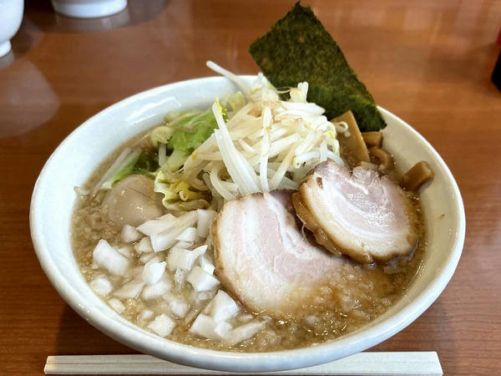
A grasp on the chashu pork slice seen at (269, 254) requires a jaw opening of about 6 cm.
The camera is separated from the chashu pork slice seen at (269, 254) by 31 cm.
